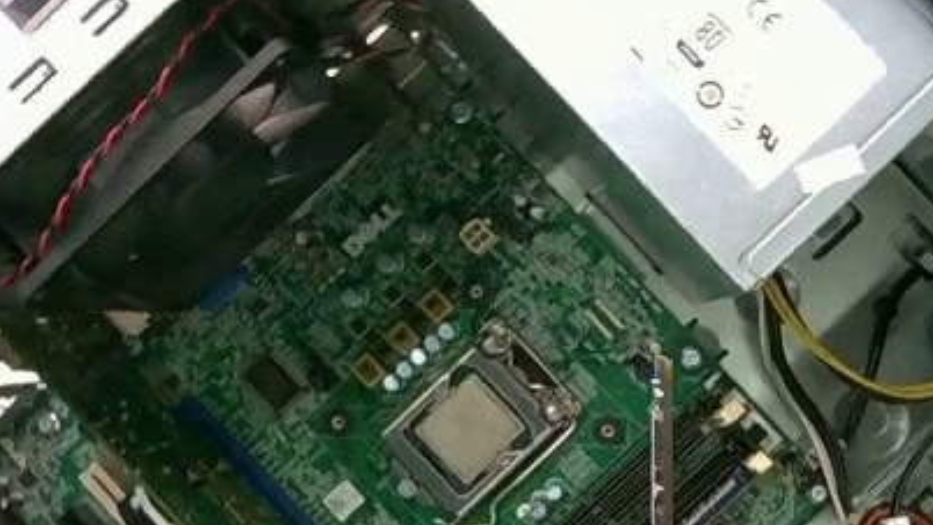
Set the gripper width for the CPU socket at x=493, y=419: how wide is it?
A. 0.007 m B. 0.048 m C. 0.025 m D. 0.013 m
B.

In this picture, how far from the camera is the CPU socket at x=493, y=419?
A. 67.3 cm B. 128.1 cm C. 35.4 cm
C.

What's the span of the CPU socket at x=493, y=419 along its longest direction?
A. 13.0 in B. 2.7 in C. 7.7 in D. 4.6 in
B.

